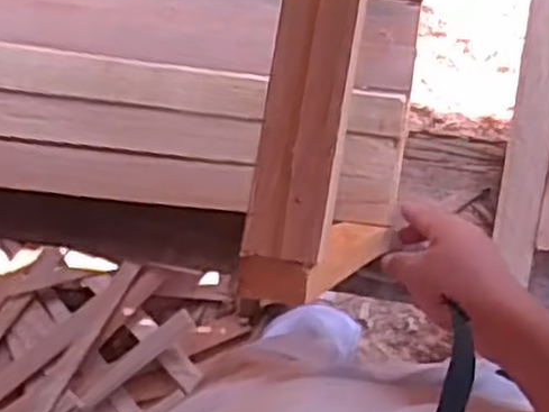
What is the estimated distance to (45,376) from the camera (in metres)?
1.42

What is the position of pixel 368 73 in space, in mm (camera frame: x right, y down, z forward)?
(80, -110, 674)

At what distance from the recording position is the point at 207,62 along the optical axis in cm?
70.9

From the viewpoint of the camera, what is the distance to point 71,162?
2.419 feet

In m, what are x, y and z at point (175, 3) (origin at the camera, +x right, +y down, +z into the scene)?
(-0.074, -0.166, 0.704)

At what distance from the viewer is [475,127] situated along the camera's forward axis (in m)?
1.16

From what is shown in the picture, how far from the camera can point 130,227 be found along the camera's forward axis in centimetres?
75.0

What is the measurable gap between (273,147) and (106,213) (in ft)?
1.17

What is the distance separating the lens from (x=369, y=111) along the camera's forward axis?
667 millimetres

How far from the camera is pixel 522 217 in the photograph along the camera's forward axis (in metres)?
0.66

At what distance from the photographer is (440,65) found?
1.15 m

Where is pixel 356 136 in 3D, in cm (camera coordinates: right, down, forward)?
(7.0, -5.7, 67.0)

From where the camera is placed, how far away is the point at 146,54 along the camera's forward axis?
0.71m
